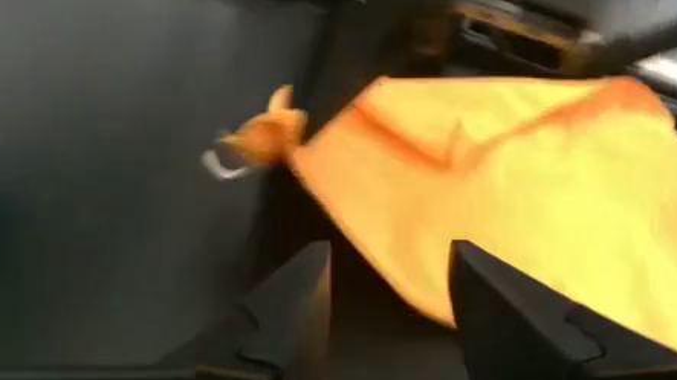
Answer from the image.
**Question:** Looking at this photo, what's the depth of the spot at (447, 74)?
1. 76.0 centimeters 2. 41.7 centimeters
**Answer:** 2

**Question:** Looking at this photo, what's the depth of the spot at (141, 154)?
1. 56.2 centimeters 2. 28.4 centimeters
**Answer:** 2

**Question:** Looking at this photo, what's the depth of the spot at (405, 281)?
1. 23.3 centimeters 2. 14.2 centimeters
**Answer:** 1

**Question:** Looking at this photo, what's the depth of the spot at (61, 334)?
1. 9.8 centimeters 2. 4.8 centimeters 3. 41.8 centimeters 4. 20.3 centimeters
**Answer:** 4

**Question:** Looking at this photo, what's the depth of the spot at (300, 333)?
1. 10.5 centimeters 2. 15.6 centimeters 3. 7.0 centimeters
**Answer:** 3

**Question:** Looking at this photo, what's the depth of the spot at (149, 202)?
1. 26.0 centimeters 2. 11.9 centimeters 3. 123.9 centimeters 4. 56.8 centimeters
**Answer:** 1

